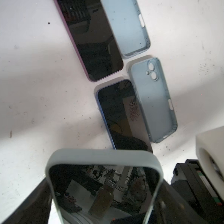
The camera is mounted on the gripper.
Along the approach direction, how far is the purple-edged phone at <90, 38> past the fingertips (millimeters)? 162 millimeters.
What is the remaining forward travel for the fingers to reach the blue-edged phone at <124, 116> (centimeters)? 12.6 centimeters.
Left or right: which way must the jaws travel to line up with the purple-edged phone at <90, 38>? Left.
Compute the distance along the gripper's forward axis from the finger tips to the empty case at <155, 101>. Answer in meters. 0.171 meters.
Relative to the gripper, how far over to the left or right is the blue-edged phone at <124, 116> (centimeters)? Right by 3.7 centimeters.
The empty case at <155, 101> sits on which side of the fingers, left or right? Right.
